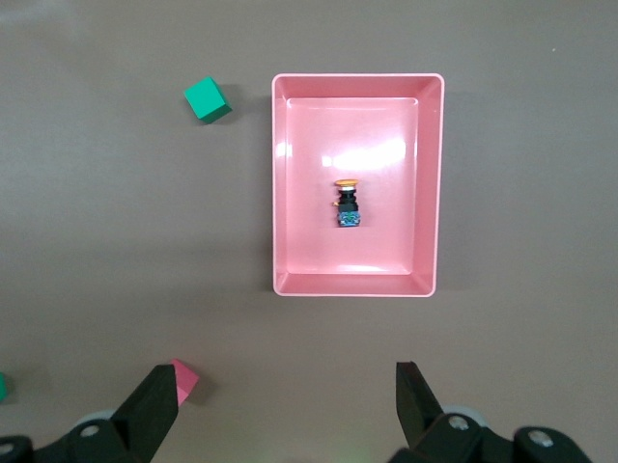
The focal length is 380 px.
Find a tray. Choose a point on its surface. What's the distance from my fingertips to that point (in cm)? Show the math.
Where the fingertips would meet: at (286, 368), depth ≈ 16.4 cm
Tray: at (357, 81), depth ≈ 54.9 cm
Forward = object depth − fingertip depth = 54.9 − 16.4 = 38.5 cm
Right of the fingertips ≈ 7.9 cm
Down from the fingertips ≈ -28.3 cm
Straight-line distance = √(forward² + right² + down²) = √(38.5² + 7.9² + (-28.3)²) = 48.4 cm
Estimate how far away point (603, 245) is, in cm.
63.4
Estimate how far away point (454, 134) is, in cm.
61.7
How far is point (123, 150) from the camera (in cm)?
63.8
